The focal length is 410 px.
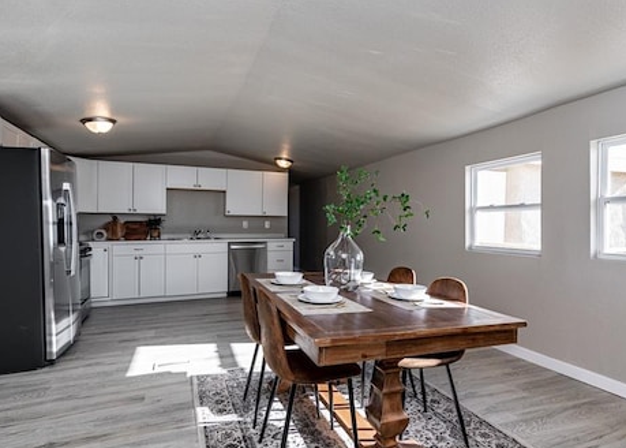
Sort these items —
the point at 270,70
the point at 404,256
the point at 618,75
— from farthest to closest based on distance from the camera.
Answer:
the point at 404,256 → the point at 270,70 → the point at 618,75

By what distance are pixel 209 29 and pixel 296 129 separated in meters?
2.33

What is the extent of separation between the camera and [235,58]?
3085mm

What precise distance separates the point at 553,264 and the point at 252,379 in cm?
252

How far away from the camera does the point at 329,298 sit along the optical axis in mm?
2026

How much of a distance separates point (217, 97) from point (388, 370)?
10.3 ft

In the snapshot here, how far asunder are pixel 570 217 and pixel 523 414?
5.08ft

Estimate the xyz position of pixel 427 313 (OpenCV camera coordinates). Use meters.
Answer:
(0.53, 0.42, 1.87)

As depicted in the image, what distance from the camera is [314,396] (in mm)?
2714

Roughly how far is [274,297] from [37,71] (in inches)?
88.9

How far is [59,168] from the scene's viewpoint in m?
3.62

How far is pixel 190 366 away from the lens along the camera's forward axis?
133 inches

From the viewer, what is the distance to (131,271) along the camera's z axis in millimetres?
6053

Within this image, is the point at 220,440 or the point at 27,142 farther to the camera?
the point at 27,142

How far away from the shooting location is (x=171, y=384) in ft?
9.87

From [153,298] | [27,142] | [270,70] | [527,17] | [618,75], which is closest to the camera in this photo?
[527,17]

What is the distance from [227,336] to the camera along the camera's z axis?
4.29m

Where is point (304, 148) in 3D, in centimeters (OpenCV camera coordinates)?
(-10, -103, 574)

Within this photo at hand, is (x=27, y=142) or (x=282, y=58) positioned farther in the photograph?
(x=27, y=142)

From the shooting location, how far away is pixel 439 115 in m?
3.67

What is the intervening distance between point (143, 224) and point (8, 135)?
2.82 meters

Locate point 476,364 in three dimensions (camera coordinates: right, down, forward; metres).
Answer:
(1.36, 1.16, 3.31)

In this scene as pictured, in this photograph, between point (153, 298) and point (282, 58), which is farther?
point (153, 298)
